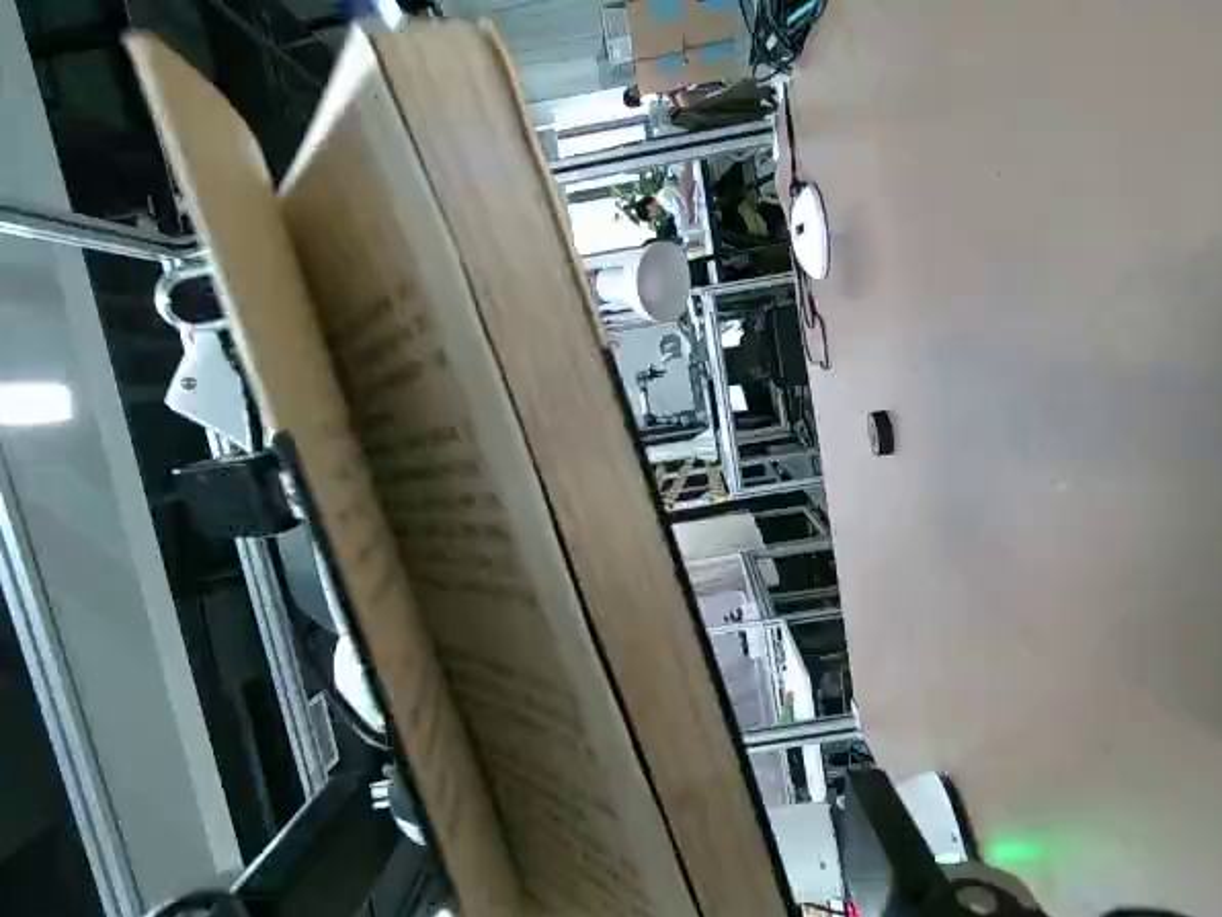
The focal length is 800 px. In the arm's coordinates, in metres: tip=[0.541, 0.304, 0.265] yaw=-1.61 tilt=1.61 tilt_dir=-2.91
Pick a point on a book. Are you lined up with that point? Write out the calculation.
Book: at (406, 298)
Where the gripper would land if lowered straight down: (615, 774)
Offset right in the image ~ -0.095 m
Offset up in the image ~ -0.002 m
Image right, in the arm's axes = (cos(yaw), sin(yaw)) = (cos(-1.61), sin(-1.61)) = (-0.039, -0.999)
Image up, in the arm's axes = (-sin(yaw), cos(yaw)) = (0.999, -0.039)
Move = offset right * image right + offset up * image up = -0.095 * (-0.039, -0.999) + (-0.002) * (0.999, -0.039) = (0.002, 0.095) m
Goal = tip + move = (0.541, 0.304) + (0.002, 0.095) = (0.543, 0.399) m
Distance to move = sqrt(0.002**2 + 0.095**2) = 0.095 m
Lined up (within 0.02 m)? 0.095 >= 0.02, so no
